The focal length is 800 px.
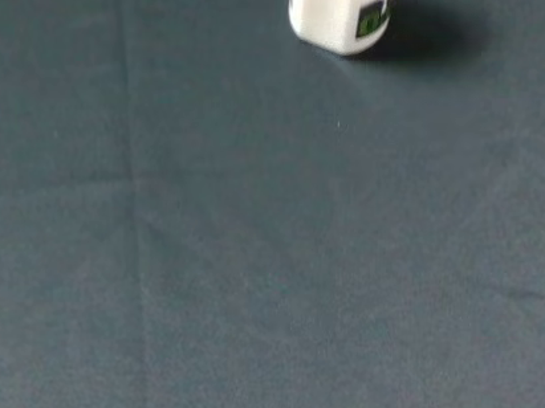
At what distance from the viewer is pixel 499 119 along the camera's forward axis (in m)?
0.432

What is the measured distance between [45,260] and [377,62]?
8.16 inches

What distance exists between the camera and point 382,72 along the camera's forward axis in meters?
0.444

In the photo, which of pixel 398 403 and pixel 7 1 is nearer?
pixel 398 403

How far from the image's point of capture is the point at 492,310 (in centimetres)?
38.4

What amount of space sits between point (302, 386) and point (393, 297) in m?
0.061

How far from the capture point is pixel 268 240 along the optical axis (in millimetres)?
396

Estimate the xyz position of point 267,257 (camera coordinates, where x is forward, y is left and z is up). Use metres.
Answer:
(0.392, 0.003, -0.026)

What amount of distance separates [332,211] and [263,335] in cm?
7.3

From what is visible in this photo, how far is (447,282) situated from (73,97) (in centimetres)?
21.7

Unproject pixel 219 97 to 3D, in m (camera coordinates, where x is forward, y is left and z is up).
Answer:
(0.434, 0.029, 0.058)

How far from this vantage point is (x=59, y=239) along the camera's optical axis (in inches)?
15.44

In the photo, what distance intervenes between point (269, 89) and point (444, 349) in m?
0.163

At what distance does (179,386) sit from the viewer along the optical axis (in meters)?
0.363

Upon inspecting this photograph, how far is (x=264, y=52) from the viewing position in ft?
1.471

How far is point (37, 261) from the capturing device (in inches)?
15.22

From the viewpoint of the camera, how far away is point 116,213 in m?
0.400

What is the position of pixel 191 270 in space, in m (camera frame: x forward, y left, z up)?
(0.387, 0.039, -0.032)

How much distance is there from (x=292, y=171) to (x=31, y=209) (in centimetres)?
13.3

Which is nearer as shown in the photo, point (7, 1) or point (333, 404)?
point (333, 404)
